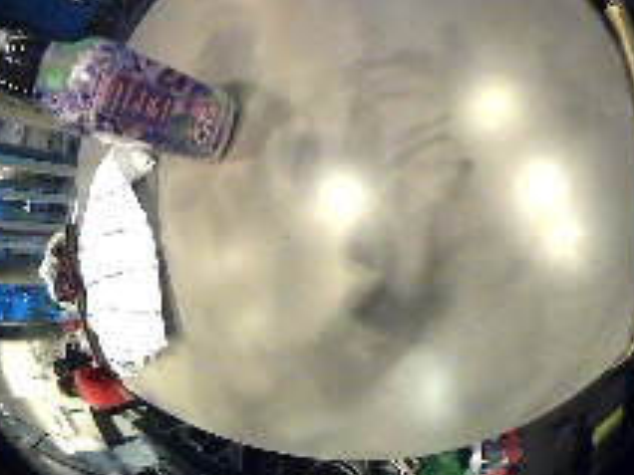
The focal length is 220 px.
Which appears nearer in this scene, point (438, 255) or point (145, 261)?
point (438, 255)

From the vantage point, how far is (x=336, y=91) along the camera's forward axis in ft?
0.451

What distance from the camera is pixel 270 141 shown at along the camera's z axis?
0.167 meters

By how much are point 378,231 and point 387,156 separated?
48 millimetres

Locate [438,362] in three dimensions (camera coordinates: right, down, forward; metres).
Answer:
(0.079, 0.089, 0.134)

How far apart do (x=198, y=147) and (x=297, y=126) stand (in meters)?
0.082

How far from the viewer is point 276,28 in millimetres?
152

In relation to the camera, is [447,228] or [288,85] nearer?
[447,228]

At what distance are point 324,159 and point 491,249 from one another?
0.401 ft

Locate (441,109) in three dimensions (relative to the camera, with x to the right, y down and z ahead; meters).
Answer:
(0.078, -0.075, 0.111)

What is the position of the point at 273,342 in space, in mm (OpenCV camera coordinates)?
(-37, 92, 191)

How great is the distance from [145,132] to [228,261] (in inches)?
5.06

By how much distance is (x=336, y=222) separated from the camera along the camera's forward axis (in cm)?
15.1

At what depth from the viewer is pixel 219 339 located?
224 mm

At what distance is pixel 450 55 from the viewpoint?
0.327 feet

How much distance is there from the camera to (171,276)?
10.05 inches

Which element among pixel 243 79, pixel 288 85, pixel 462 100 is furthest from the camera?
pixel 243 79

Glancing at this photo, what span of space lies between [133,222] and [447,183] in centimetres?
34.5

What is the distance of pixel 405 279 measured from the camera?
0.448 feet

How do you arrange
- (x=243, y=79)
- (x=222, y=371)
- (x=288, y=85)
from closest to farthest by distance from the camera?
(x=288, y=85) → (x=243, y=79) → (x=222, y=371)

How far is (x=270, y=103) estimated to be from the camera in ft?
0.536

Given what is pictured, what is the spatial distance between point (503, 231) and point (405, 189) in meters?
0.066
